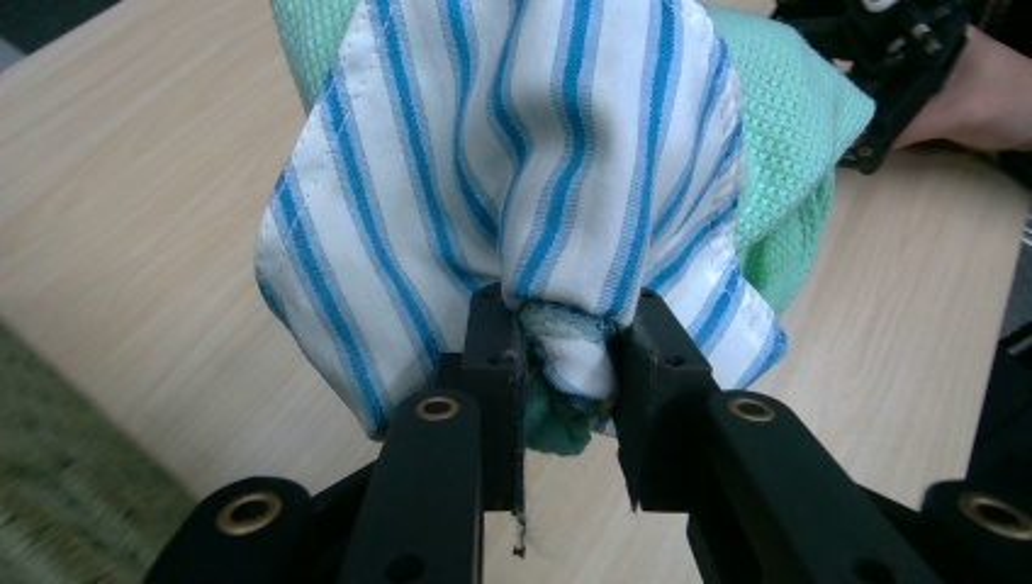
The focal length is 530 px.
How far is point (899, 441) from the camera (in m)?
0.280
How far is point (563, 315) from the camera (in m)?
0.087
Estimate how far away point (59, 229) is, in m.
0.288
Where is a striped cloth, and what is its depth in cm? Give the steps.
Location: (517, 154)
Opposite edges: (262, 234), (741, 167)
Apparent size = √((741 − 262)² + (234 − 167)²) = 484 px
Real size ≈ 8.8 cm
Distance from the camera = focal length × real size / apparent size = 530 × 8.8 / 484 = 9.6 cm
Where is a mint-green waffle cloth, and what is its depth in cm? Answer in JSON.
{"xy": [806, 113], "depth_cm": 11.0}
